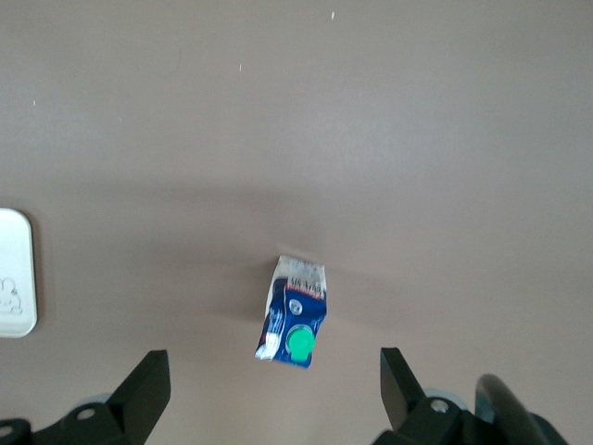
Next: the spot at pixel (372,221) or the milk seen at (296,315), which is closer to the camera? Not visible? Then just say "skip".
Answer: The nearer one is the milk seen at (296,315).
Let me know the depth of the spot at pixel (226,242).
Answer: It's about 0.590 m away.
